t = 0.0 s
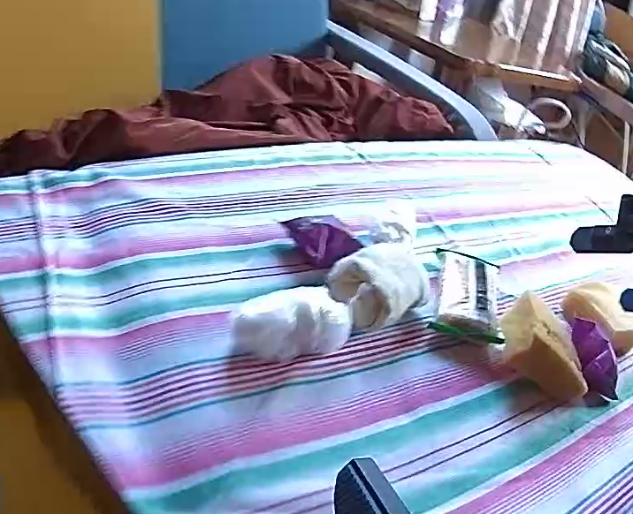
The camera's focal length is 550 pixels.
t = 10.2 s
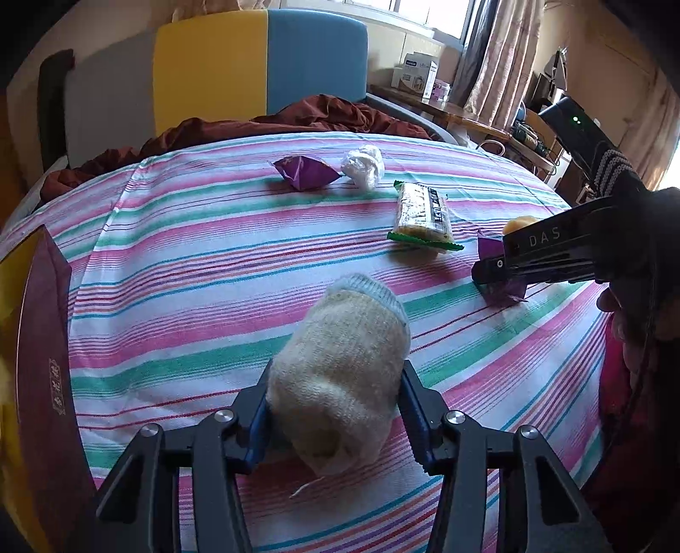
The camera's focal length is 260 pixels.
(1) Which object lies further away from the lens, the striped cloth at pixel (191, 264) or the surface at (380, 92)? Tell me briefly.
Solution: The surface at (380, 92) is the more distant one.
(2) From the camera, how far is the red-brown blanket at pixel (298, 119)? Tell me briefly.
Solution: Its depth is about 17.3 inches.
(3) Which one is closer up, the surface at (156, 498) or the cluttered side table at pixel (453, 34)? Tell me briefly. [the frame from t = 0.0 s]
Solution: The surface at (156, 498) is the nearer one.
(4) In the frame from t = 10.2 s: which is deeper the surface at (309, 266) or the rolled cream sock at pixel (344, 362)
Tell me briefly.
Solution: The surface at (309, 266).
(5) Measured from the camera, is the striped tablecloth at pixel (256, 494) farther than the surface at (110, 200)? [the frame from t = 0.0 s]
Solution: No
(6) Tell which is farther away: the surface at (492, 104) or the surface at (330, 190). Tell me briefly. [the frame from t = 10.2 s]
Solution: The surface at (492, 104) is the more distant one.
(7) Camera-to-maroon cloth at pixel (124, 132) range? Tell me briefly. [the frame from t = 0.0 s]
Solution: Roughly 19.6 inches from the viewpoint.
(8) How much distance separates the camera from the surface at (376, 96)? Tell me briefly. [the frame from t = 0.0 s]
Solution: The depth is 33.7 inches.
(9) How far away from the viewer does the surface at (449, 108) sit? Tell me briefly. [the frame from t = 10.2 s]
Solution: Roughly 33.6 inches.
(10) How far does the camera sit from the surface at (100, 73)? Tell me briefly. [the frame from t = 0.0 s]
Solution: About 35.3 inches.
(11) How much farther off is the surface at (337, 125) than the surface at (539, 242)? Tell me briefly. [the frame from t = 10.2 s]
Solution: Depth difference is 15.3 inches.
